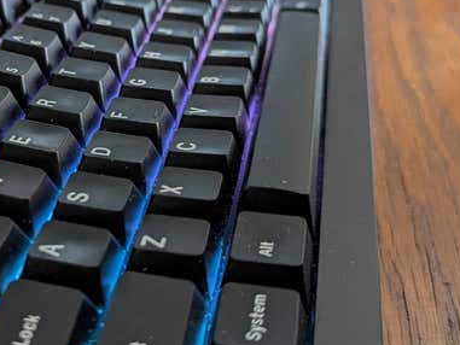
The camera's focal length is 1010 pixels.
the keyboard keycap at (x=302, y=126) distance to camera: 258 millimetres
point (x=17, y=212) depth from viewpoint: 226 millimetres
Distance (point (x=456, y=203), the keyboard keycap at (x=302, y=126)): 45 millimetres
